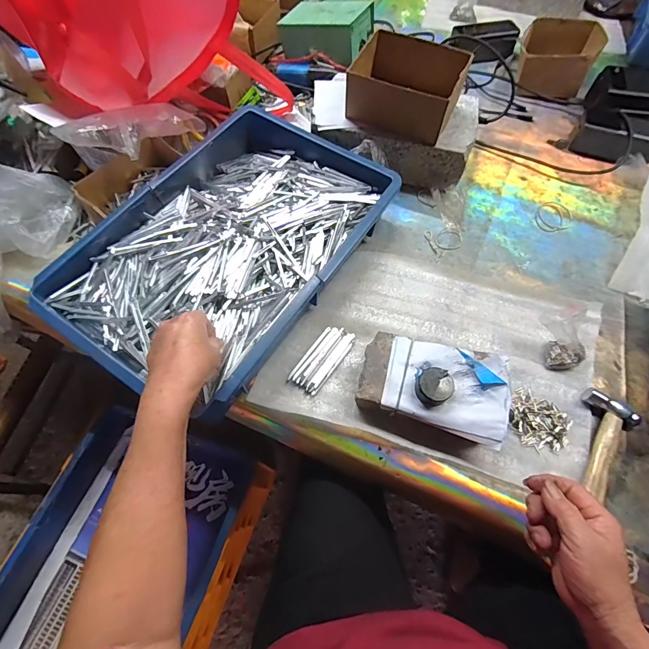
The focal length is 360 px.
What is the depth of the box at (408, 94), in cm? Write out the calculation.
Endpoints: (347, 70), (456, 103)
True size ≈ 17.1 cm
Size in pixels = √((456 − 347)² + (103 − 70)²) = 114 px
Distance from the camera = focal length × true size / size in pixels = 360 × 17.1 / 114 = 54.0 cm
